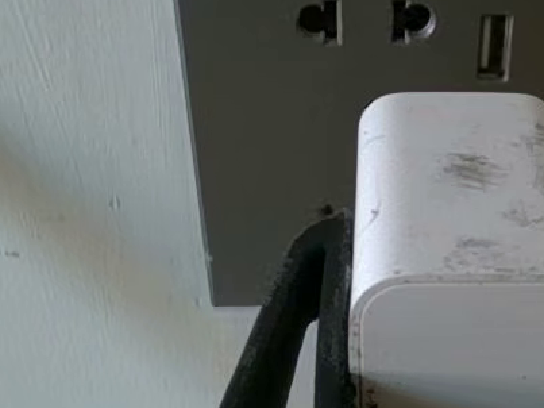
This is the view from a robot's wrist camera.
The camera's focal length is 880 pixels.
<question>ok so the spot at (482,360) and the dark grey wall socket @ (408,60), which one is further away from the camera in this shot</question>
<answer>The dark grey wall socket @ (408,60).</answer>
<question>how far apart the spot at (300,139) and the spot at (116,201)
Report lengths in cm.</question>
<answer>4.4 centimetres.</answer>
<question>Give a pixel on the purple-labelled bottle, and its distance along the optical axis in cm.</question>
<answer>There isn't a purple-labelled bottle in this view.</answer>
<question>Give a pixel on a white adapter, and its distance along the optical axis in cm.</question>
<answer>(485,357), 9.2 centimetres</answer>
